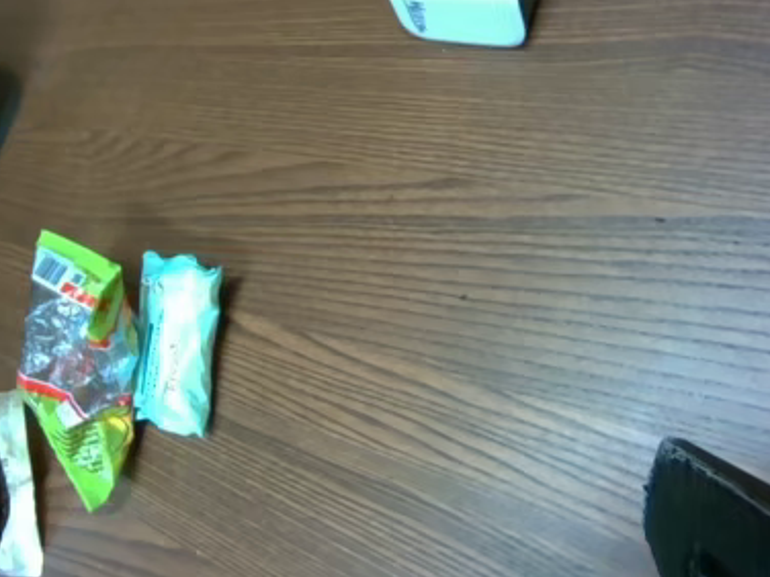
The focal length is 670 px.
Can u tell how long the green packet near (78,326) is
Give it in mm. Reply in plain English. Somewhere around 166 mm.
